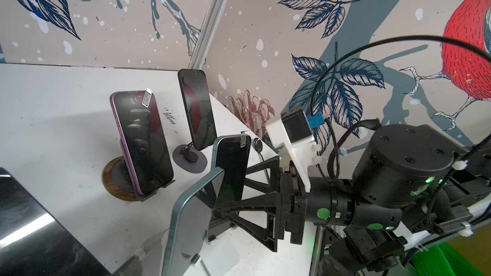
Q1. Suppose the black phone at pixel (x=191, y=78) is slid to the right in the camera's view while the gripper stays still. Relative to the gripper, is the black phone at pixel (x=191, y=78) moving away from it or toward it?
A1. Toward it

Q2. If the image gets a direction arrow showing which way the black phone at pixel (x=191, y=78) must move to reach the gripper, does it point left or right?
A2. Right

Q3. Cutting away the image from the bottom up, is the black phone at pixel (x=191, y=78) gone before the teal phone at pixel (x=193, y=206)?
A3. No

